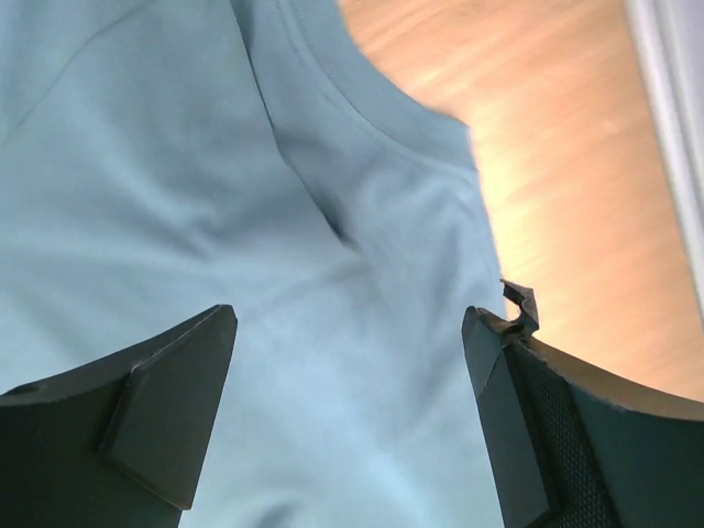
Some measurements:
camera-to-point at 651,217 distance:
275 mm
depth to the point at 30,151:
218 mm
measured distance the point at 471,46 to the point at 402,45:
37 mm
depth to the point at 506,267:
276 mm
